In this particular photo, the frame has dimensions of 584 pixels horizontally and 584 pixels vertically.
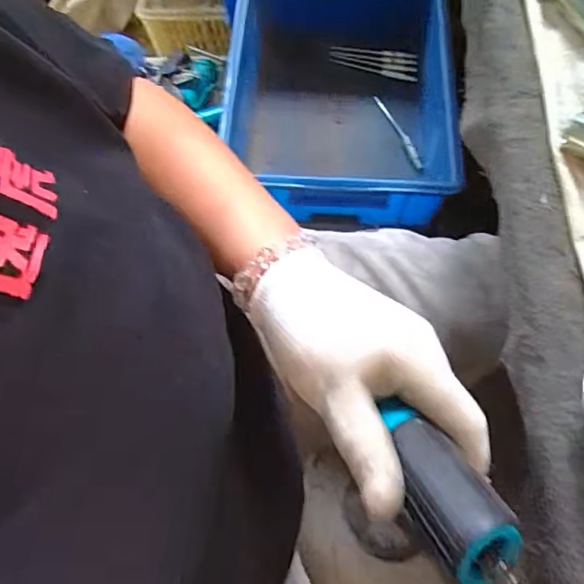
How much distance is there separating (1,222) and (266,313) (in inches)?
5.11

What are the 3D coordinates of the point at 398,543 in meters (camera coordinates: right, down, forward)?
(0.155, 0.338, 0.764)

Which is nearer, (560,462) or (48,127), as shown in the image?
(48,127)

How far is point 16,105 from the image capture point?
19.7 cm

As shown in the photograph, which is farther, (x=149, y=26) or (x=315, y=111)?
(x=149, y=26)

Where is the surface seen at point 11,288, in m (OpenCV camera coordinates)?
(-0.091, -0.004, 0.177)

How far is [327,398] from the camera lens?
0.250 meters

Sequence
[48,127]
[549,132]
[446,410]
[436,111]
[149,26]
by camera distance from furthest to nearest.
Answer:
1. [149,26]
2. [436,111]
3. [549,132]
4. [446,410]
5. [48,127]

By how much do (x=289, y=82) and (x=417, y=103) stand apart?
0.192m

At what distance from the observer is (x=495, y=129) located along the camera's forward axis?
32.0cm

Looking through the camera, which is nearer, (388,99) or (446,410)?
(446,410)

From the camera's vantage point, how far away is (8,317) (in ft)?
0.587

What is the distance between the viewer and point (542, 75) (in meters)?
0.316

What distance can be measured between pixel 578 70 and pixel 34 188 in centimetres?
34.2

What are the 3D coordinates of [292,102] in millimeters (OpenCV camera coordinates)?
(2, -265, 654)

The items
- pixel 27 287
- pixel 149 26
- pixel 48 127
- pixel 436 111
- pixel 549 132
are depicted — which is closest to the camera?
pixel 27 287

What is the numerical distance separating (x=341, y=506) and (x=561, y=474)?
579mm

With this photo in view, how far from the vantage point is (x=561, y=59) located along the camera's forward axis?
31.9 cm

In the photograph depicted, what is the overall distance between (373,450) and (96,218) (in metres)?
0.154

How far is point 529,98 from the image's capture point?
0.316 m

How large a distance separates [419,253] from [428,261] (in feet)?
0.038

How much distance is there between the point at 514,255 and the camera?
29.5cm

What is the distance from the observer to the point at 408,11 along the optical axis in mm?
623
